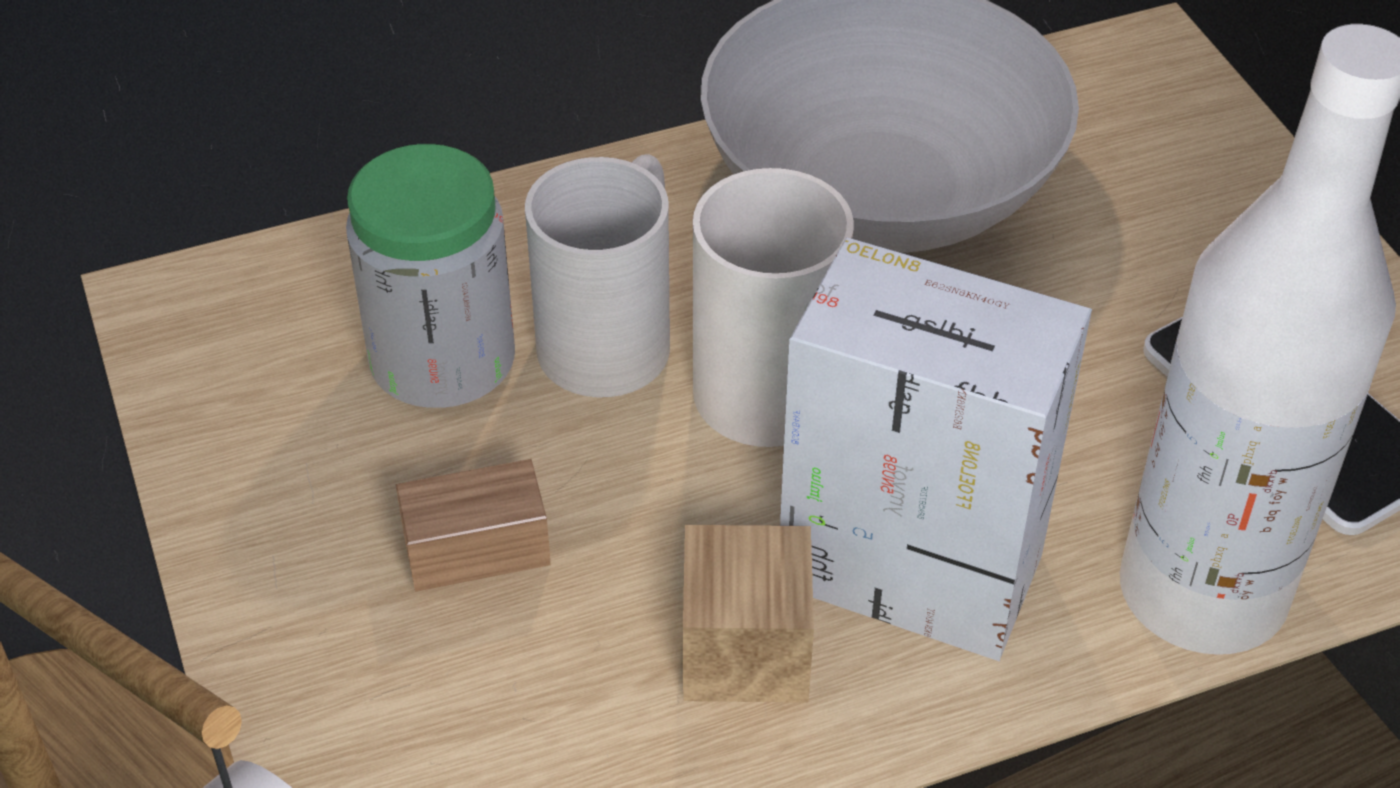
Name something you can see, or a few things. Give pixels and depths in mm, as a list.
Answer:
- box [927,441]: 819 mm
- mug [600,291]: 951 mm

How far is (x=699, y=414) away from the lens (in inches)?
39.28

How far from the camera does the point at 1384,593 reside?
92.7 cm

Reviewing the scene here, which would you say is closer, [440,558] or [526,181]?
[440,558]

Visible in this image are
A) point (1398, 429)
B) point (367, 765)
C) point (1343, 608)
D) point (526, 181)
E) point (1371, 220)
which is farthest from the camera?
point (526, 181)

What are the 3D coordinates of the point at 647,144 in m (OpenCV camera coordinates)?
(-0.029, -0.136, 1.130)

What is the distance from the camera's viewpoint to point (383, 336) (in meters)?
0.965

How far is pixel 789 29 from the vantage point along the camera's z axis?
1.121 meters

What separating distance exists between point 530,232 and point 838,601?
219mm

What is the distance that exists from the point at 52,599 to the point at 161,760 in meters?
0.235

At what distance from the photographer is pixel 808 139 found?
3.687ft

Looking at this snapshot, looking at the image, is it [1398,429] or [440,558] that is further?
[1398,429]

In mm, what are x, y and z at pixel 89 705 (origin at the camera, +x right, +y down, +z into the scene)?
(-256, 131, 868)

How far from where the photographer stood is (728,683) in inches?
34.53

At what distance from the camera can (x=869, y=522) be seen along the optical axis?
2.853 ft

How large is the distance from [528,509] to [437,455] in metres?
0.086

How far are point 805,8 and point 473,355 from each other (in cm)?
29.1

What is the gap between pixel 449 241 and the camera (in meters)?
0.920
